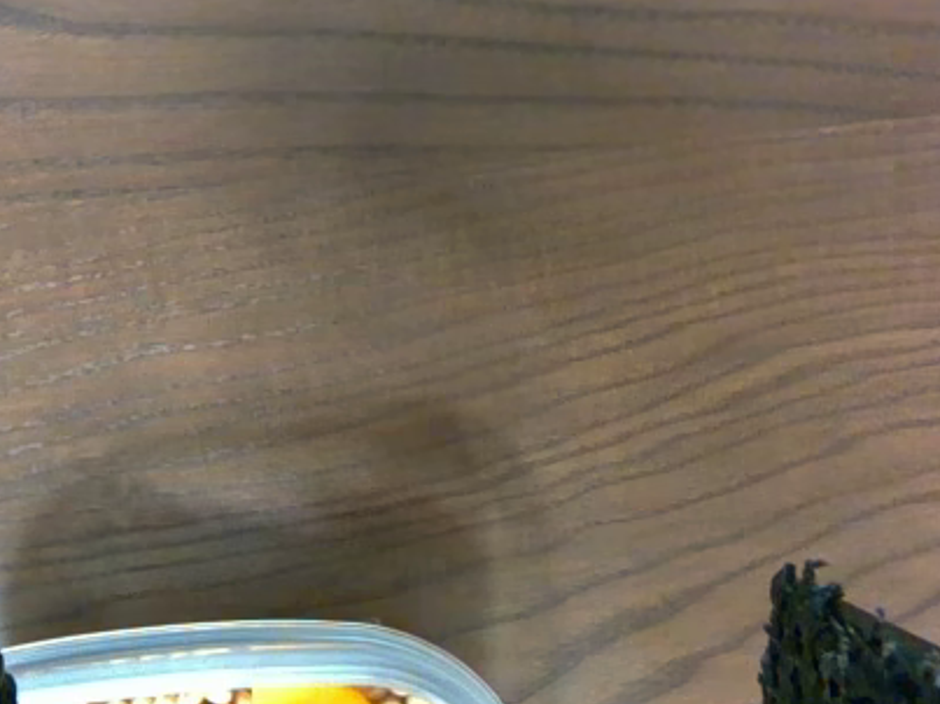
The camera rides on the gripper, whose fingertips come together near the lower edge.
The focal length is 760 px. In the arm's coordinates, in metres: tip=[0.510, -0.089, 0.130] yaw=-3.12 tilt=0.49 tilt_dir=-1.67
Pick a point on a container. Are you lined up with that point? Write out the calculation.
Container: pixel (243, 653)
Spot straight below the gripper: (335, 542)
Offset right in the picture ~ -0.021 m
Offset up in the picture ~ -0.015 m
Picture right, in the arm's axes = (cos(yaw), sin(yaw)) = (cos(-3.12), sin(-3.12)) = (-1.000, -0.022)
Picture up, in the arm's axes = (-sin(yaw), cos(yaw)) = (0.022, -1.000)
Move = offset right * picture right + offset up * picture up = -0.021 * (-1.000, -0.022) + (-0.015) * (0.022, -1.000) = (0.021, 0.015) m
New position = tip + move = (0.510, -0.089) + (0.021, 0.015) = (0.531, -0.074) m
Distance to move = sqrt(0.021**2 + 0.015**2) = 0.026 m
Lined up (within 0.02 m)? 0.026 >= 0.02, so no
